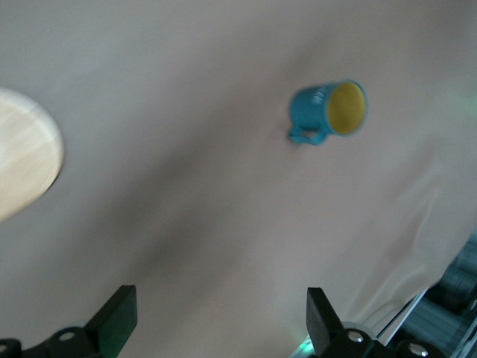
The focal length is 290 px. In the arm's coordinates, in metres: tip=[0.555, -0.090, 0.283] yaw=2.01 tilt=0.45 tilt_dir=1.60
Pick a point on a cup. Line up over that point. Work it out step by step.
Cup: pixel (311, 113)
Going straight down, the gripper lands at: (154, 181)
Offset right in the image ≈ 0.228 m
Offset up in the image ≈ 0.088 m
Image right, in the arm's axes = (cos(yaw), sin(yaw)) = (cos(2.01), sin(2.01)) = (-0.425, 0.905)
Image up, in the arm's axes = (-sin(yaw), cos(yaw)) = (-0.905, -0.425)
Move = offset right × image right + offset up × image up = 0.228 × (-0.425, 0.905) + 0.088 × (-0.905, -0.425) = (-0.177, 0.169) m
New position = tip + move = (0.555, -0.090) + (-0.177, 0.169) = (0.378, 0.079) m
Length of the move = √((-0.177)² + 0.169²) = 0.245 m
Lined up already (within 0.02 m)? 0.245 ≥ 0.02, so no
